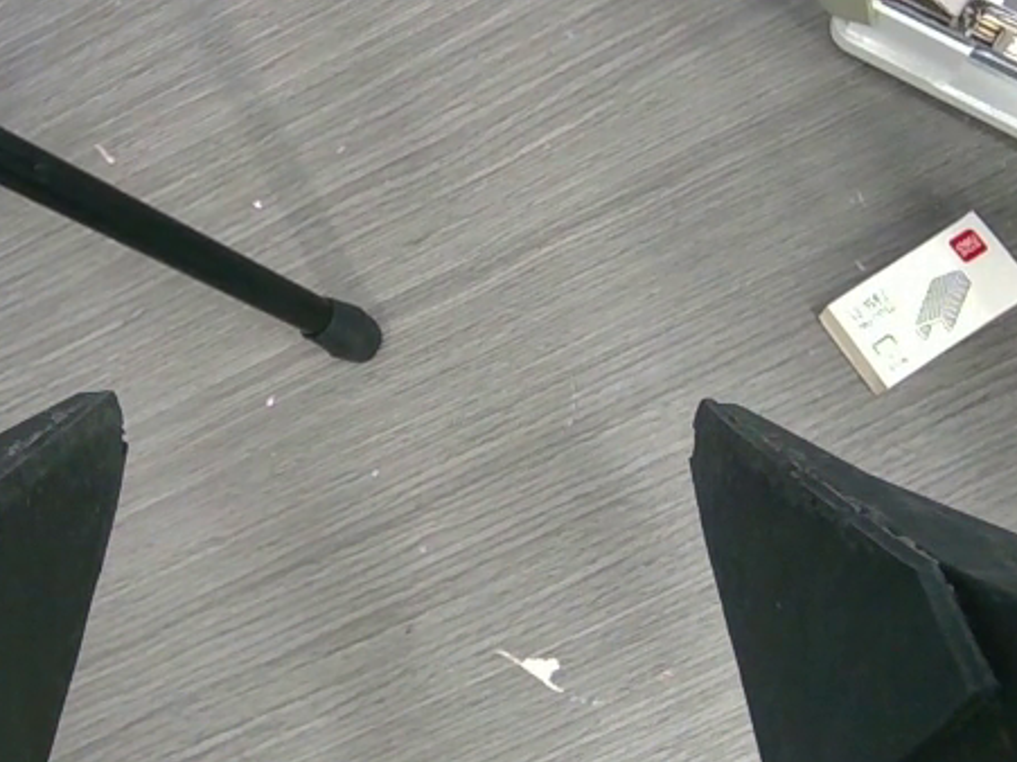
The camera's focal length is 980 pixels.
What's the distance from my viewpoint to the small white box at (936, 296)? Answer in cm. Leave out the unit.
29.7
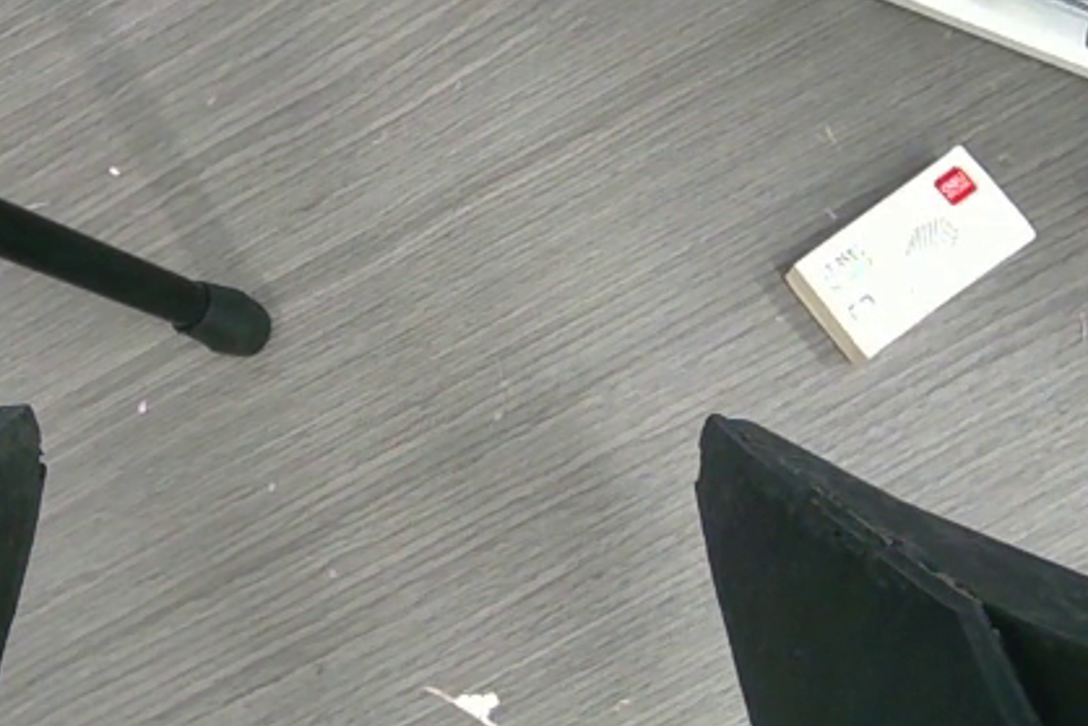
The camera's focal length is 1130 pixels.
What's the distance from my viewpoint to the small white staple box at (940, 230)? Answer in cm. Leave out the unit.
29.1
